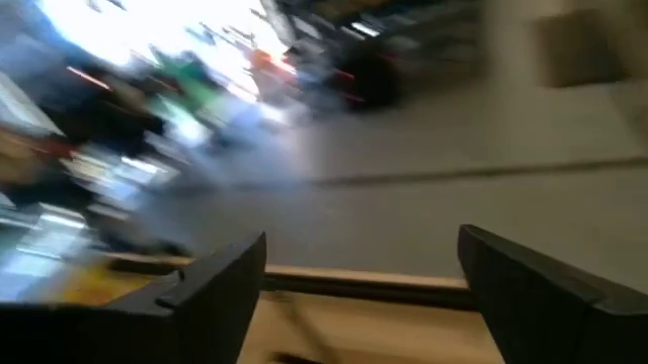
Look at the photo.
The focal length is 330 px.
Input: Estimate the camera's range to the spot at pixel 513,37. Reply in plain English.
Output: 2.51 m.
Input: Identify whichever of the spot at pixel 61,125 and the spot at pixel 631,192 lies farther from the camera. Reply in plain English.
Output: The farther one is the spot at pixel 61,125.
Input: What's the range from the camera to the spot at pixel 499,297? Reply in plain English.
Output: The depth is 0.08 m.
